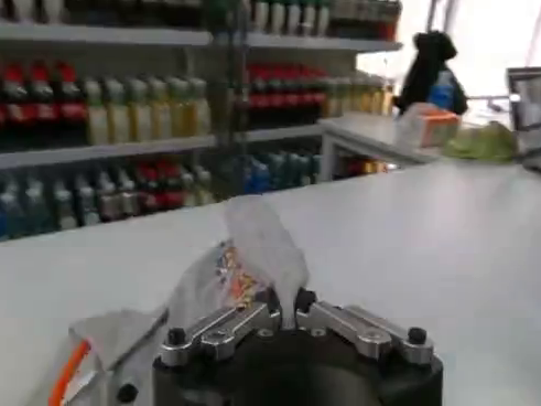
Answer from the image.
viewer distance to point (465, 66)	276.9 cm
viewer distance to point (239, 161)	136.7 cm
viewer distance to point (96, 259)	46.3 cm
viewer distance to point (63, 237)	51.2 cm
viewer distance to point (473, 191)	76.7 cm
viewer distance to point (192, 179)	140.2 cm
